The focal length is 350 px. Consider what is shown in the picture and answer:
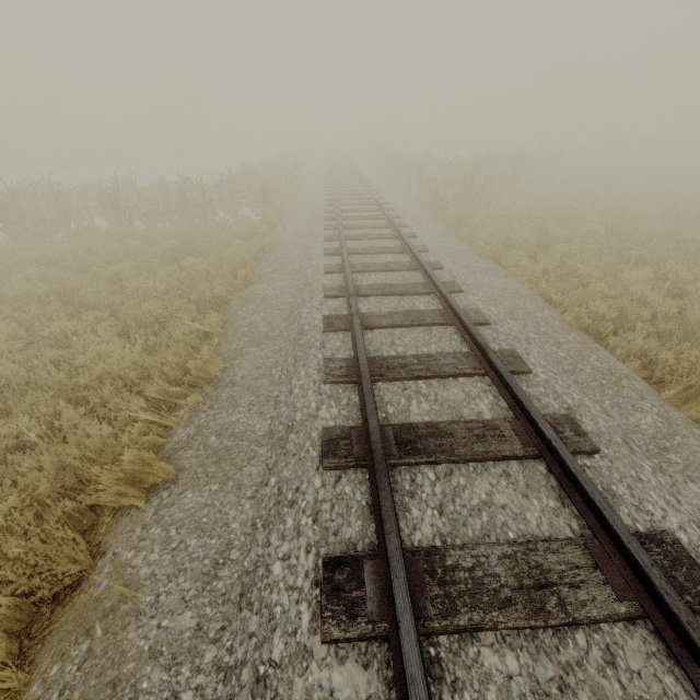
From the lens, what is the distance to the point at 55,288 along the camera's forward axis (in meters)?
7.15

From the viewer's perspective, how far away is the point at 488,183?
15.2 metres

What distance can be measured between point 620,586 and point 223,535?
2744mm

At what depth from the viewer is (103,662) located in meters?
2.13

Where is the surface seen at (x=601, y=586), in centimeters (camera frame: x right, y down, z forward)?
(158, 149, 221)

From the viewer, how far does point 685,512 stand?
272 centimetres

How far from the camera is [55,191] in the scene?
1335 centimetres

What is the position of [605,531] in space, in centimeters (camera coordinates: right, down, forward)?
(180, 128, 247)

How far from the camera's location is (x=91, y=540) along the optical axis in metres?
3.21

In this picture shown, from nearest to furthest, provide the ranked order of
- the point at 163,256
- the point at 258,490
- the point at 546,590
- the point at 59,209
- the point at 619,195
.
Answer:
the point at 546,590, the point at 258,490, the point at 163,256, the point at 59,209, the point at 619,195

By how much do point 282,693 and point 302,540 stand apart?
811 millimetres

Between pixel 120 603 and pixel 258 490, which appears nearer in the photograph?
pixel 120 603

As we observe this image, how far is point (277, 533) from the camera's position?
264 centimetres

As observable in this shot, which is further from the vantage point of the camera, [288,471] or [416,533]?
[288,471]

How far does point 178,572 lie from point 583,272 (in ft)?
29.7

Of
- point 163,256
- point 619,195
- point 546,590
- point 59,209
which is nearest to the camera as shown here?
point 546,590

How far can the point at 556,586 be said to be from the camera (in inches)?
87.1

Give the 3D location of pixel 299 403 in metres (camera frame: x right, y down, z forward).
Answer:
(-0.56, 0.58, 3.86)

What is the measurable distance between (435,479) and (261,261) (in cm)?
727

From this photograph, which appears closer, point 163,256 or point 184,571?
point 184,571
